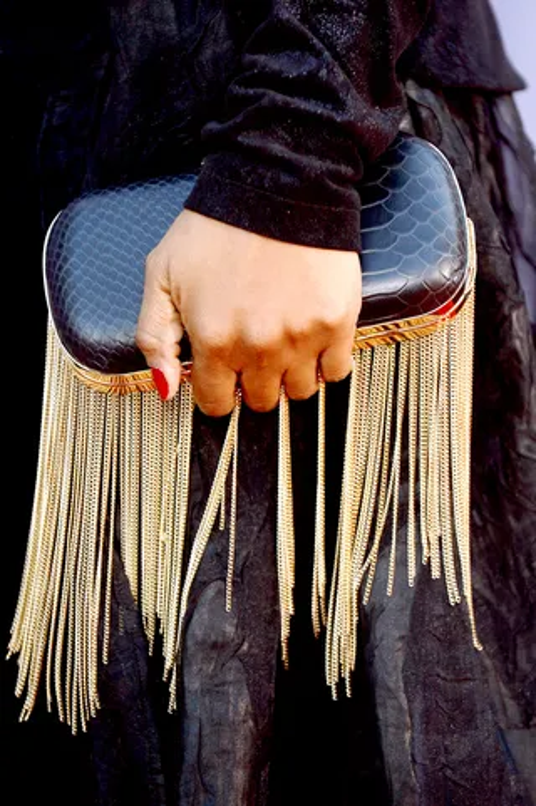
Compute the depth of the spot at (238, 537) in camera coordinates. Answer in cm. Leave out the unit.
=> 61.9
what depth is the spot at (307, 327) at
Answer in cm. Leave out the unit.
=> 53.7
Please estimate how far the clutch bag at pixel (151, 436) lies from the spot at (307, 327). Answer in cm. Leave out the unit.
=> 10.7
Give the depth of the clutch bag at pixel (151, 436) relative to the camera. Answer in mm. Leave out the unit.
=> 608
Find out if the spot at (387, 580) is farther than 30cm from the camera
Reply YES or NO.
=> YES
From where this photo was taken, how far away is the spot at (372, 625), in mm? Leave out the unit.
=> 632
